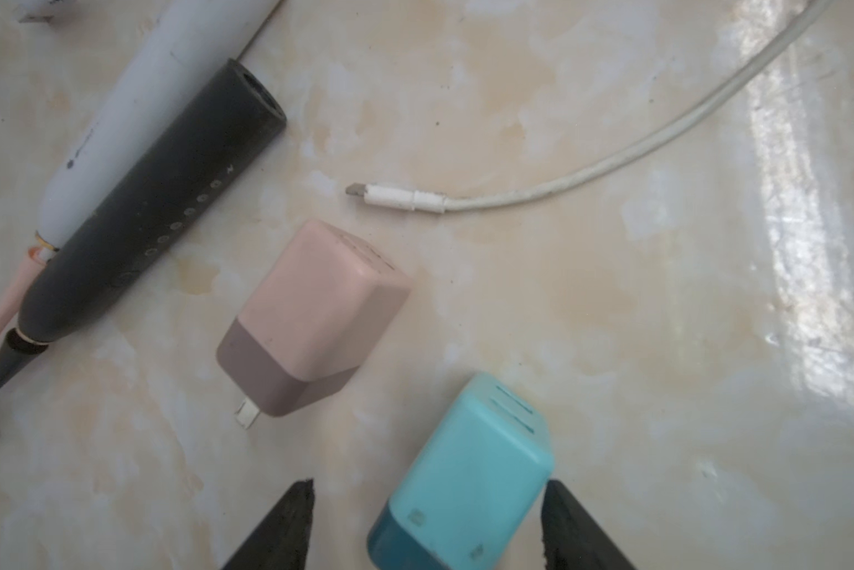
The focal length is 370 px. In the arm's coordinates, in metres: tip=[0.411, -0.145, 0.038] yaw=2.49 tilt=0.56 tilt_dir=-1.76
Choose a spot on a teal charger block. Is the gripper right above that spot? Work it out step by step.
Teal charger block: pixel (467, 486)
Going straight down, the gripper lands at: (430, 503)
Error right in the image ≈ 0.013 m
Error up in the image ≈ 0.011 m
Image right, in the arm's axes = (cos(yaw), sin(yaw)) = (cos(2.49), sin(2.49)) = (-0.795, 0.606)
Image up, in the arm's axes = (-sin(yaw), cos(yaw)) = (-0.606, -0.795)
Move = error right × image right + error up × image up = 0.013 × (-0.795, 0.606) + 0.011 × (-0.606, -0.795) = (-0.017, -0.001) m
New position = tip + move = (0.411, -0.145) + (-0.017, -0.001) = (0.394, -0.146) m
Length of the move = √((-0.017)² + (-0.001)²) = 0.017 m
Lined up (within 0.02 m)? 0.017 < 0.02, so yes
